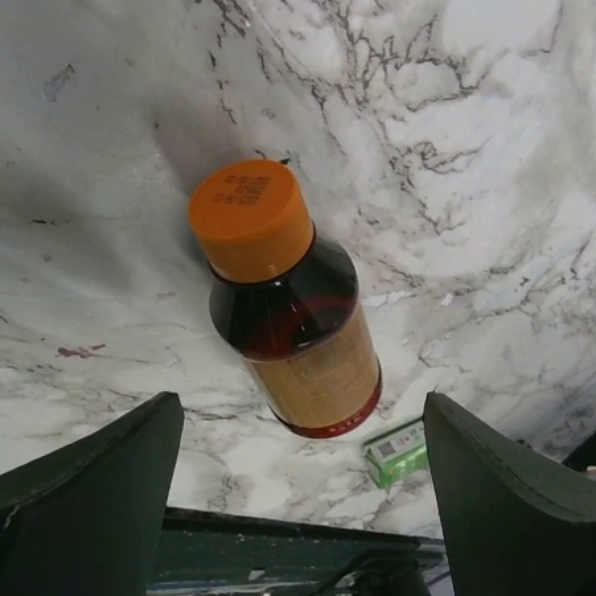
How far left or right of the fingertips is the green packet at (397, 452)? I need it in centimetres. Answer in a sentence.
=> Measured sideways from the fingers, the position of the green packet at (397, 452) is 5.2 cm to the right.
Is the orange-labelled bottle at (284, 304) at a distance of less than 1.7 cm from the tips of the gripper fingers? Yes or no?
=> no
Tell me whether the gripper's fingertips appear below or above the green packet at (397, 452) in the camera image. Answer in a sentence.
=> The gripper's fingertips appear above the green packet at (397, 452) in the camera image.
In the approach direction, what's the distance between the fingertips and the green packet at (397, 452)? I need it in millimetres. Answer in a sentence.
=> The along-axis distance from the fingertips to the green packet at (397, 452) works out to 56 mm.
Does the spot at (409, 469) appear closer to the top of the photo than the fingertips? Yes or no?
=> No.
